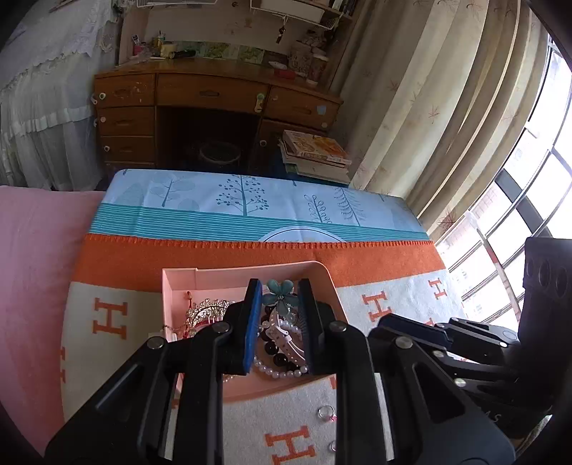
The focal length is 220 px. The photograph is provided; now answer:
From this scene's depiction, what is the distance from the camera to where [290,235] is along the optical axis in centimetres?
33.3

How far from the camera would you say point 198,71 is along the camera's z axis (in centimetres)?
70.5

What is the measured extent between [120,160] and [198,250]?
106.8 cm

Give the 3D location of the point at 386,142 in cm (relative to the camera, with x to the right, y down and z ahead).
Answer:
(38.0, -29.5, 68.6)

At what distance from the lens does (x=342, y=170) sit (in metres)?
0.847

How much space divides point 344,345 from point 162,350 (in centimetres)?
6.5

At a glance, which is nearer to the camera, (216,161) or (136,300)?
(136,300)

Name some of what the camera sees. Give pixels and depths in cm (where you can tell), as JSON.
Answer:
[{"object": "wooden desk", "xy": [215, 107], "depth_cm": 83.7}, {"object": "silver comb", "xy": [207, 309], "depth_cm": 20.4}, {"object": "blue tree-print sheet", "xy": [250, 200], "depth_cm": 35.9}, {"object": "pink tray", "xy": [179, 283], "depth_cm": 21.1}, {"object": "blue flower clip", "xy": [281, 293]}, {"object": "pearl bracelet", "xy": [282, 374]}]

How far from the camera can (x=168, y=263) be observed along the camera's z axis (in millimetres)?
243

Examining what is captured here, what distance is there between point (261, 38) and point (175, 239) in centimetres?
137.0

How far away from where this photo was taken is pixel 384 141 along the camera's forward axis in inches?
27.58

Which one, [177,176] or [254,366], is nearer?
[254,366]

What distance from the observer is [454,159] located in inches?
15.82

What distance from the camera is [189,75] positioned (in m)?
0.698

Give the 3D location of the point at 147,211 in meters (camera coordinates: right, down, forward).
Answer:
(-0.199, -0.020, 0.285)

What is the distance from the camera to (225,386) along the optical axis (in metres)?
0.171

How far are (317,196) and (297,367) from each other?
309 millimetres

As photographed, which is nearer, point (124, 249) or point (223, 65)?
point (124, 249)
